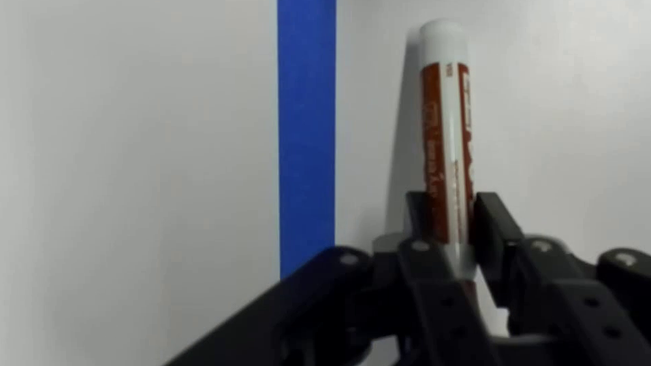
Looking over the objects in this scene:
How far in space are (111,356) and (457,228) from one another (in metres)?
0.170

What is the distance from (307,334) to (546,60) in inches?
5.84

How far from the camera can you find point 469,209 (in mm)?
161

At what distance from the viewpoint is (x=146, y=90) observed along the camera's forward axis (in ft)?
0.696

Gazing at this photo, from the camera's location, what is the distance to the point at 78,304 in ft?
0.762

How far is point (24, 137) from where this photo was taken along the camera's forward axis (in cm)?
22.3

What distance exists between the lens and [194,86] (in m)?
0.209

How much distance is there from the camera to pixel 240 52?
20.4 cm

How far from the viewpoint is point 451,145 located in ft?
0.535

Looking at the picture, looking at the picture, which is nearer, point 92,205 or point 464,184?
point 464,184

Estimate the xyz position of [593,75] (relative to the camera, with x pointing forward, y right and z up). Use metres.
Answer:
(0.188, 0.105, 0.042)

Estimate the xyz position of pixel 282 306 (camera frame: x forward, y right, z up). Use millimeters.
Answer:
(104, -9, -25)

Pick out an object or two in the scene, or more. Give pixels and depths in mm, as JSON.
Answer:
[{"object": "marker", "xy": [448, 122], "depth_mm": 165}]

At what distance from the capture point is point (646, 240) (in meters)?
0.195

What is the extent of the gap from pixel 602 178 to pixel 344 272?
13.4 cm

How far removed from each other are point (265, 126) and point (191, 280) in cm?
7.6

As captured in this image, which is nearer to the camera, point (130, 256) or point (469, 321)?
point (469, 321)
